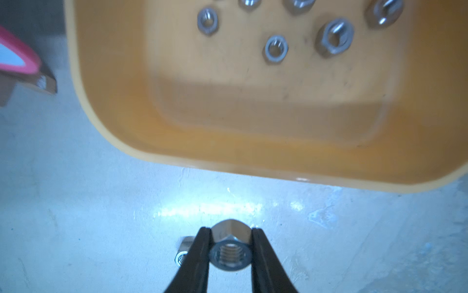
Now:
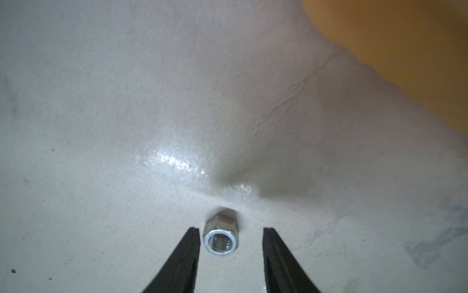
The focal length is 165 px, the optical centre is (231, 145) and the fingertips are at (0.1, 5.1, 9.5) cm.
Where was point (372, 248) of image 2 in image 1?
[290, 228]
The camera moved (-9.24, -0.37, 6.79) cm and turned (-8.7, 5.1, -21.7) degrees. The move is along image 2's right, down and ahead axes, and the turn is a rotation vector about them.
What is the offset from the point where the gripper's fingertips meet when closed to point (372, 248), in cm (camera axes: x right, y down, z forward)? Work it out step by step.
Match in image 1: (290, 228)
Lens distortion: small
With the camera's turn undone = (290, 228) rotated by (8.7, -5.1, 21.7) degrees = (244, 210)
Shift in x = 244 - 372 = -128 px
Pixels from centre = 244 - 231 = 13 px
Depth = (focal length * move right - pixels from centre * move ahead) / shift = (165 * (-9.24) - 13 * 6.79) / (-128) = (-1524.6 - 88.27) / (-128) = -1612.87 / (-128) = 12.6 cm
Right of the camera ~ 10.9 cm
Down from the camera ~ 7.4 cm
Offset = (right, down, depth) - fingertips = (10.9, 7.4, 12.6) - (0.1, 5.1, 9.5) = (10.8, 2.3, 3.1) cm
If I closed now, would that point be between the fingertips? no
